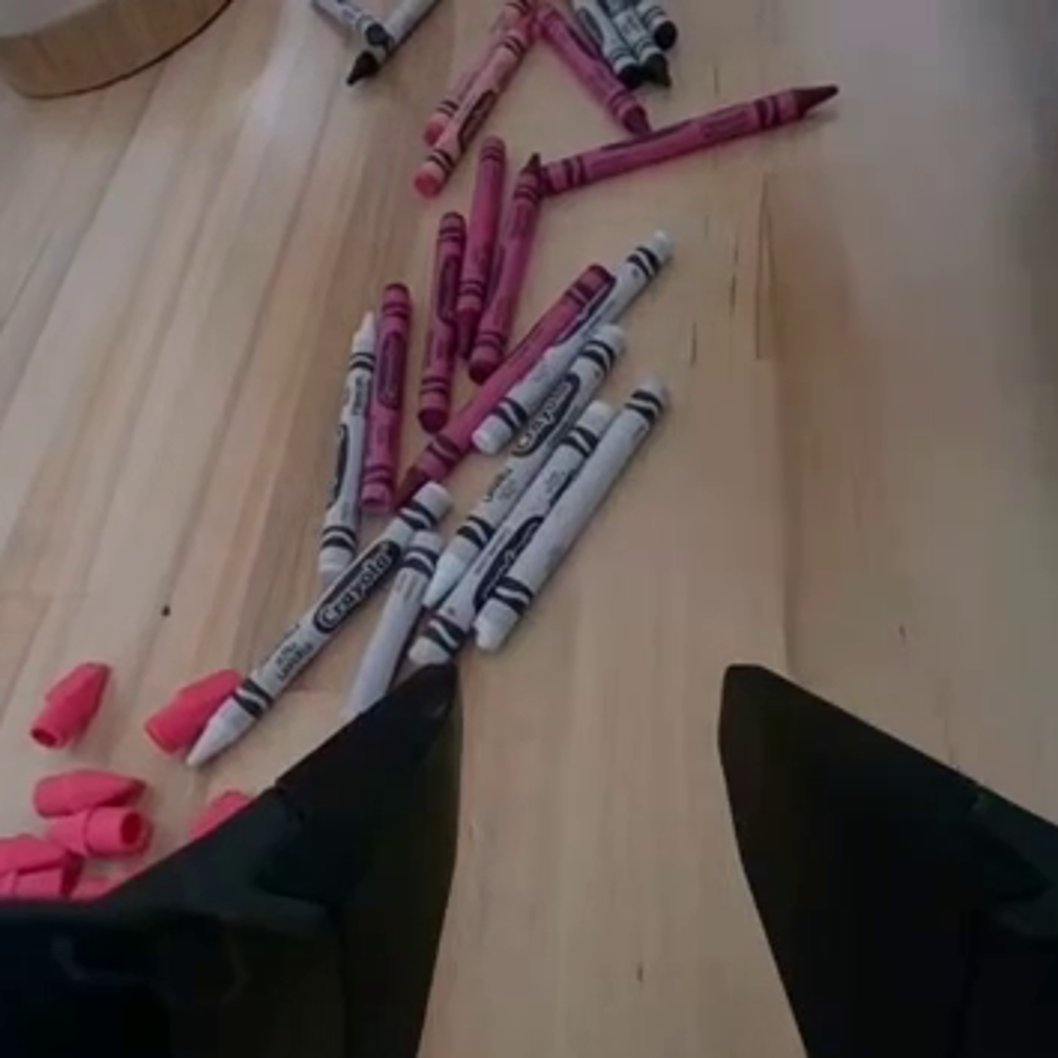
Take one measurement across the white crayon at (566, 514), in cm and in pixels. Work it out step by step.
Actual span ~ 8.1 cm
Endpoints: (478, 639), (661, 383)
Span in pixels = sqrt((661 - 478)**2 + (639 - 383)**2) = 315 px
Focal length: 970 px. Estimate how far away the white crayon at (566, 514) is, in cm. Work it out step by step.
Distance from the camera = focal length * actual span / span in pixels = 970 * 8.1 / 315 = 24.9 cm
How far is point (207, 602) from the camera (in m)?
0.26
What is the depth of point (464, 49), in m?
0.37
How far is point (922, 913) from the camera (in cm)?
6.6
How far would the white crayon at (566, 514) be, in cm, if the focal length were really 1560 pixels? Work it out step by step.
Distance from the camera = focal length * actual span / span in pixels = 1560 * 8.1 / 315 = 40.1 cm
